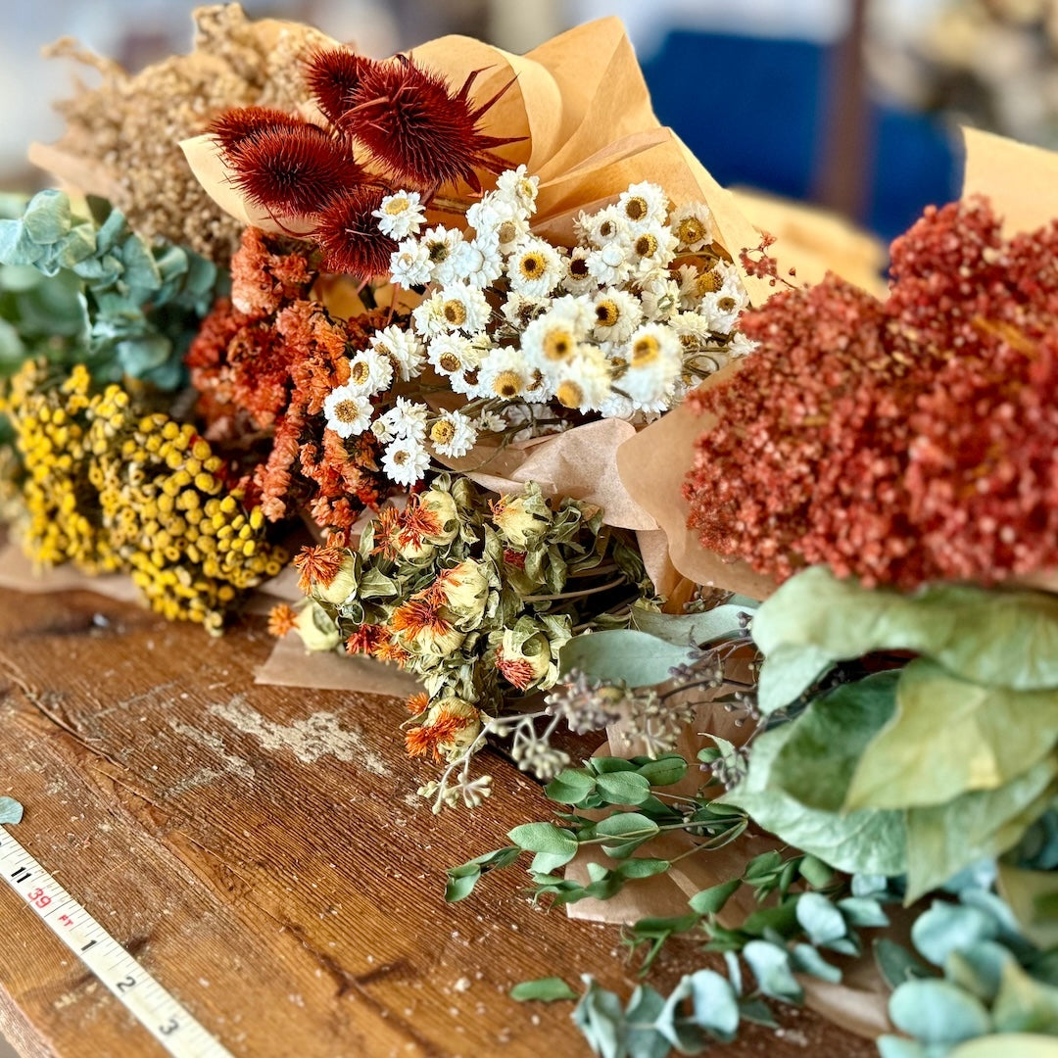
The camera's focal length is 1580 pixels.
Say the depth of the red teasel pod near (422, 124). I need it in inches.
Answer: The red teasel pod near (422, 124) is at a depth of 24.0 in.
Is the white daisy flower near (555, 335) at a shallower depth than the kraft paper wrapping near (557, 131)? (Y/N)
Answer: Y
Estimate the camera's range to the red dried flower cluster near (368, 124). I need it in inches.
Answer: The red dried flower cluster near (368, 124) appears at a camera distance of 24.1 in.
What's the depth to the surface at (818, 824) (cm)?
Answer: The surface at (818, 824) sits 54.4 cm from the camera.
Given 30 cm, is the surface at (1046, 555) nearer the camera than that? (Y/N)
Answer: N
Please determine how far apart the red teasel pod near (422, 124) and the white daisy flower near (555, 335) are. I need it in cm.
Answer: The straight-line distance between the red teasel pod near (422, 124) and the white daisy flower near (555, 335) is 10.2 cm.
